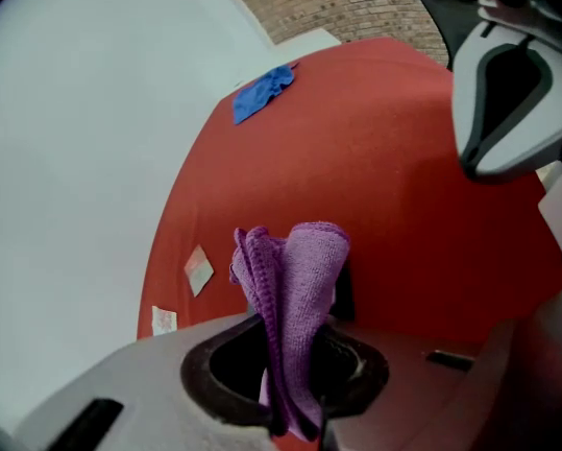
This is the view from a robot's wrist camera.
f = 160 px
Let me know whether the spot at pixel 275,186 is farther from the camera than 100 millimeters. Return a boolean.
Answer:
true
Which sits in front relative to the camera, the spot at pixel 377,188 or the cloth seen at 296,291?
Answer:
the cloth seen at 296,291
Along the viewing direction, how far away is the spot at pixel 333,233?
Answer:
9.0 centimeters
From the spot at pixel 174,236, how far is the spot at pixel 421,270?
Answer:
44.2 centimeters
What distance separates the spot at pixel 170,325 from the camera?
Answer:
23.6 centimeters
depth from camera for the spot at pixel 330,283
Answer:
8.2 centimeters
